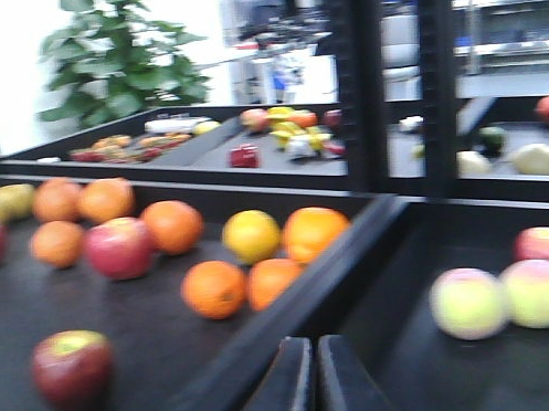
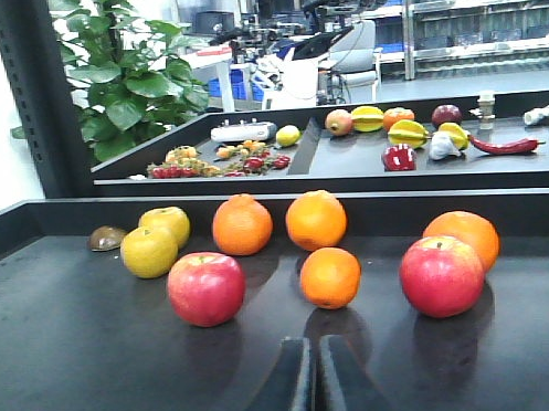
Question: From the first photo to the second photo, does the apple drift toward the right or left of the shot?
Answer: right

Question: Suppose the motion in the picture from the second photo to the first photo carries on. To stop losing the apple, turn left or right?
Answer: left

